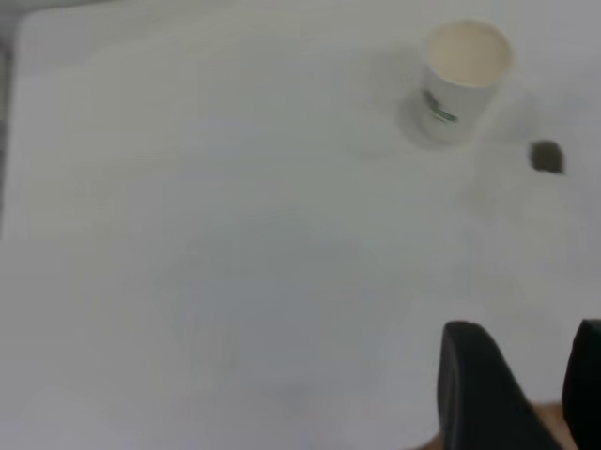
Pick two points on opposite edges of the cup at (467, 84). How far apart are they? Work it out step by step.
Actual span ≈ 7.7 cm
Endpoints: (425, 59), (491, 99)
Apparent span = √((491 - 425)² + (99 - 59)²) = 77 px
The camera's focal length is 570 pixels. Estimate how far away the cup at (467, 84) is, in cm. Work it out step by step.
Depth = focal length × actual span / apparent span = 570 × 7.7 / 77 = 57.0 cm
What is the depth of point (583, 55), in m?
0.706
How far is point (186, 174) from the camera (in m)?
0.650
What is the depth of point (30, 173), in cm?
65.6
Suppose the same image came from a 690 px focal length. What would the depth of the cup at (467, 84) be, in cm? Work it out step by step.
Depth = focal length × actual span / apparent span = 690 × 7.7 / 77 = 69.0 cm
